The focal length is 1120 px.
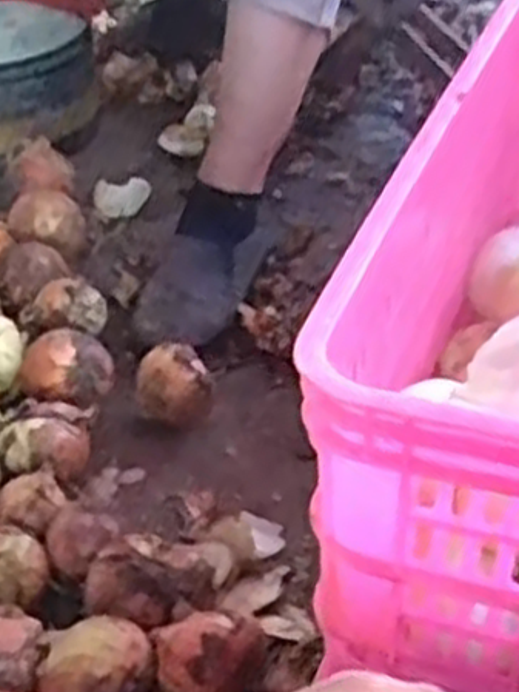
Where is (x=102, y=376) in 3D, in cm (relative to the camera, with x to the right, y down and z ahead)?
(-15.3, 3.1, 109.3)

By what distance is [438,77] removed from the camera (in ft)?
5.435

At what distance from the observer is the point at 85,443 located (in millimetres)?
1007

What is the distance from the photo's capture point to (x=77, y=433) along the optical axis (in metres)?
1.006

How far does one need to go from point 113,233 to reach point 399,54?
0.589 metres

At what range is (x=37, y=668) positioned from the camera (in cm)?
80.1

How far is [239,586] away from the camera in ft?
3.027

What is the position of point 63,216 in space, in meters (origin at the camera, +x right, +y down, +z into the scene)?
(-0.227, -0.149, 1.314)

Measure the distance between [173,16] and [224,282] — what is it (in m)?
0.725

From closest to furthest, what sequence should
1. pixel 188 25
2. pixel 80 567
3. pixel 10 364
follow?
pixel 80 567 → pixel 10 364 → pixel 188 25

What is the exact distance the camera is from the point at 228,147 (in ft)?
3.989

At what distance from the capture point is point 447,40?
168.9 cm

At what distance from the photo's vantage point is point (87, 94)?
5.102 feet

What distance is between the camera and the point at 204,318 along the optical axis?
1174mm

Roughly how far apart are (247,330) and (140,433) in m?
0.193

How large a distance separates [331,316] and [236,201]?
2.304 ft

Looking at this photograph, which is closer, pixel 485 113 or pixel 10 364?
pixel 485 113

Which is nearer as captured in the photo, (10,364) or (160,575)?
(160,575)

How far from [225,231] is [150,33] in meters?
0.737

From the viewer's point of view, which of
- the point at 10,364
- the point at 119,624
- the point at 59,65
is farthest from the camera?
the point at 59,65

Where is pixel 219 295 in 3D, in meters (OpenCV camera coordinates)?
(-0.044, -0.055, 1.232)

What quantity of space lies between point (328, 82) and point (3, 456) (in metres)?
0.900
